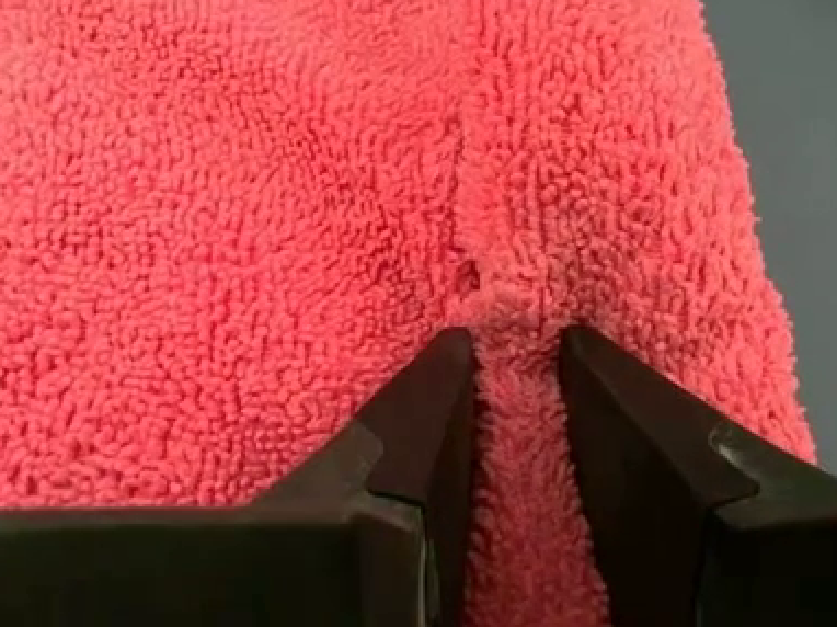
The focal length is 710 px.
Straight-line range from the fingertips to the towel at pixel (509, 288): 1.3 cm.
